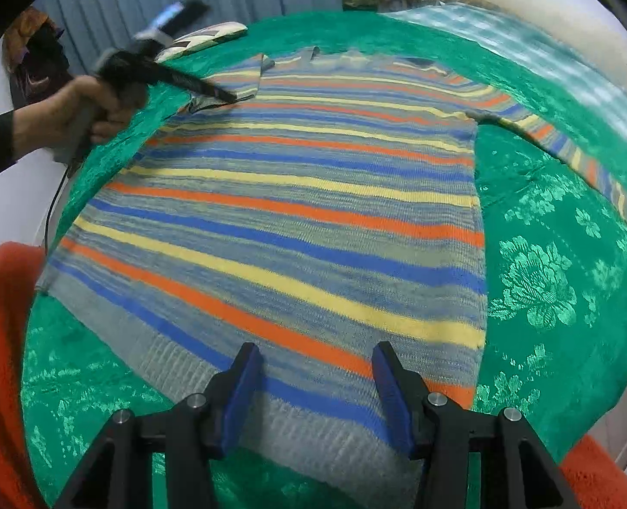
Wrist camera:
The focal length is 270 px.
**Give the depth of the point at 163,400 relative to the camera. Report lengths in mm.**
102 mm

**Give the depth of the point at 179,169 relative to the camera. Report lengths in mm.**
206 mm

**Give the depth of the point at 514,217 relative to the camera. Report lengths in mm.**
125 mm

**Give the depth of the point at 150,153 relative to the camera. Report lengths in mm.**
237 mm

**Give the depth of the point at 437,149 relative to the camera. Report lengths in mm.**
173 mm

**Give the depth of the point at 114,393 relative to the camera. Report lengths in mm.**
105 mm

**Give me the direct distance from the point at 150,153 to the point at 163,400. Report lengths in mm.**
252 mm

**Give me the depth of the point at 187,298. Report lengths in mm.**
133 mm

